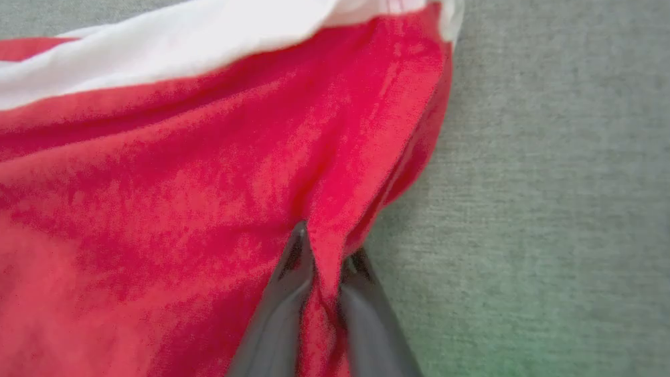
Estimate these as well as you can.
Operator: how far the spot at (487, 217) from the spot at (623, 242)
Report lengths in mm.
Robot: 34 mm.
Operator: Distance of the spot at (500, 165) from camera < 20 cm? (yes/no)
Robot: Yes.
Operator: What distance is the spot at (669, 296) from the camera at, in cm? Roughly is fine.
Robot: 8 cm.
